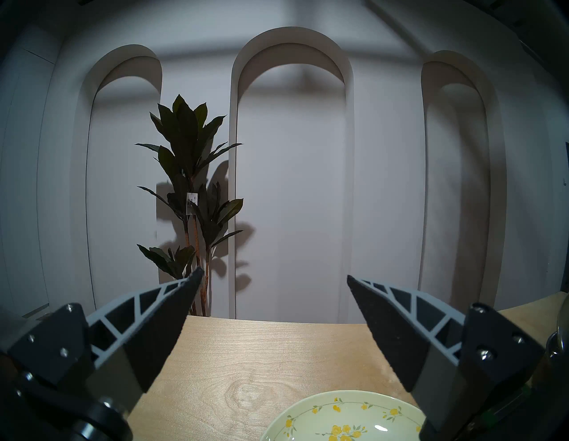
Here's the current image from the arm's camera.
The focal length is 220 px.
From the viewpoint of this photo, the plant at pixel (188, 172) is 117 centimeters away.
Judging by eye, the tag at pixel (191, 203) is 118 centimeters from the camera.
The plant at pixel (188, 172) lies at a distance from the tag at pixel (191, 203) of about 17 centimeters.
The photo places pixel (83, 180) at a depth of 151 centimeters.
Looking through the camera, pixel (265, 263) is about 159 centimeters away.
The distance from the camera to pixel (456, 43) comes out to 125 centimeters.
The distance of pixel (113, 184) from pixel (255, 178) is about 111 centimeters.
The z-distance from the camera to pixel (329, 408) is 20 centimeters.
